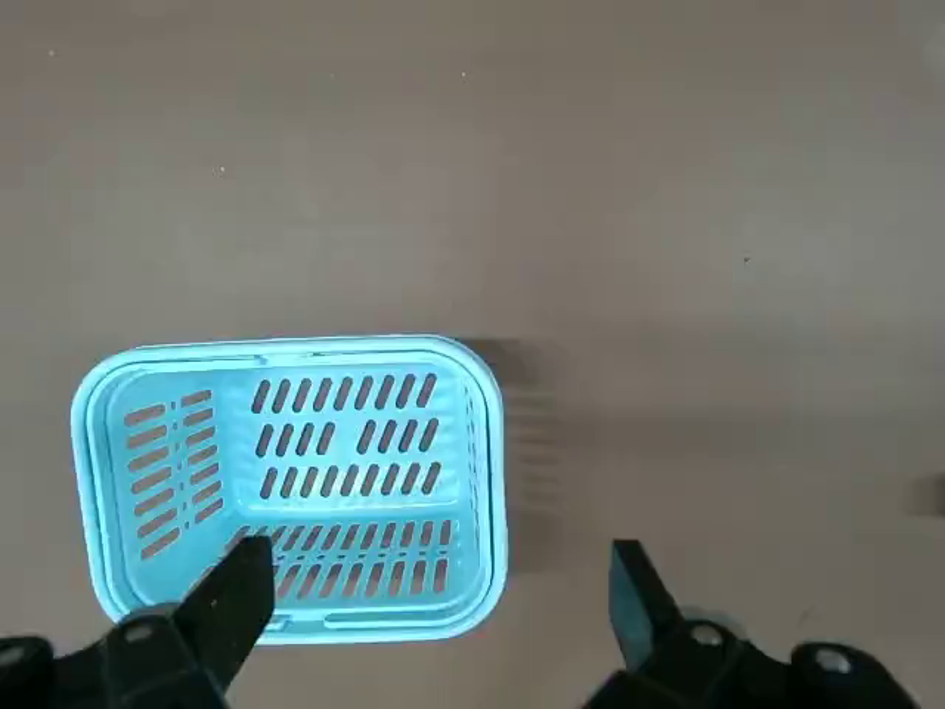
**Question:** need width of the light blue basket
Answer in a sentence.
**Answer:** The light blue basket is roughly 32.2 cm across.

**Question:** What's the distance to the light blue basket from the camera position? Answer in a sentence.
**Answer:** The estimated depth of the light blue basket from the camera is 60.8 cm.

